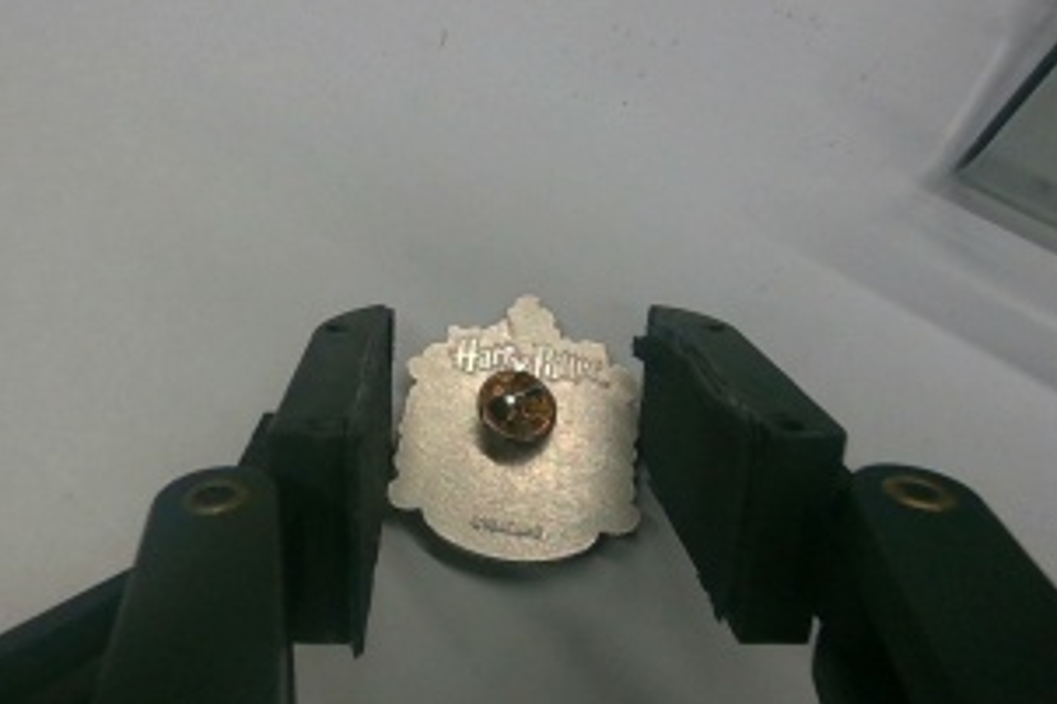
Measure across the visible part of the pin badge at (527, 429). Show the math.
Actual size ≈ 2.8 cm
Opposite edges: (400, 429), (635, 429)
Size in pixels = 635 − 400 = 235 px
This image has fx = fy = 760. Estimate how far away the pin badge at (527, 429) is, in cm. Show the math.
Distance from the camera = focal length × actual size / size in pixels = 760 × 2.8 / 235 = 9.1 cm
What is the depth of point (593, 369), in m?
0.10
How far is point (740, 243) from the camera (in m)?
0.12
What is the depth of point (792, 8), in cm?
15.1
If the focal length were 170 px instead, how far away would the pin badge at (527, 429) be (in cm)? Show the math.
Distance from the camera = focal length × actual size / size in pixels = 170 × 2.8 / 235 = 2.0 cm
